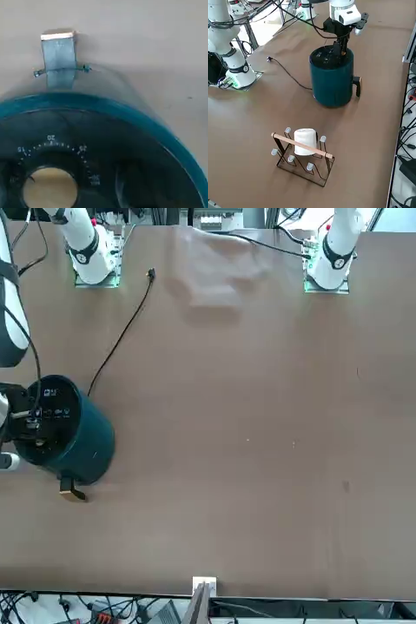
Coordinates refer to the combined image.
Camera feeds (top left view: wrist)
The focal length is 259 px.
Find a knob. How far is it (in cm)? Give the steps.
Pixel: (50, 190)
Opposite edges: (22, 192), (77, 192)
Size in pixels = 77 − 22 = 55 px
True size ≈ 3.1 cm
Depth = focal length × true size ÷ size in pixels = 259 × 3.1 ÷ 55 = 14.6 cm
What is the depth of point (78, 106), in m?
0.16
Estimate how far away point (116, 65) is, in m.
0.41
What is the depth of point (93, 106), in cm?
15.6
